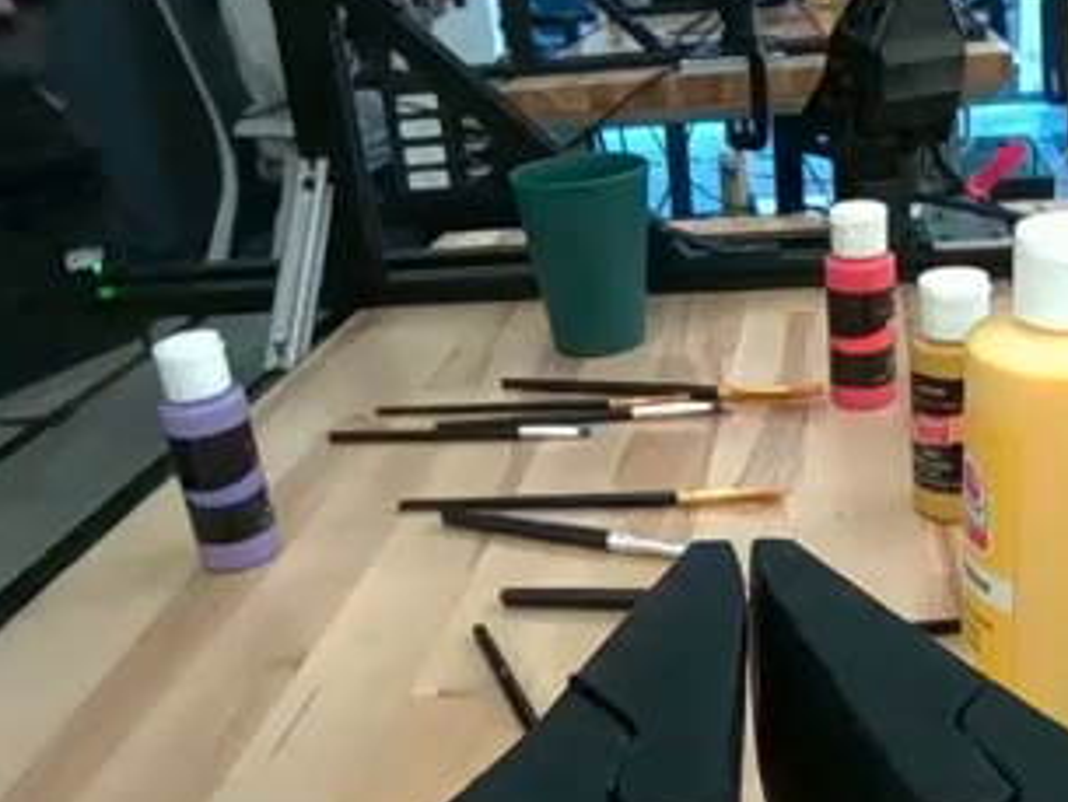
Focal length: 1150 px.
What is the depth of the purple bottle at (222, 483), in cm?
48.5
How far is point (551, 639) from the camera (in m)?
0.416
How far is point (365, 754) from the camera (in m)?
0.368
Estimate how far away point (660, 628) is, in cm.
8.5
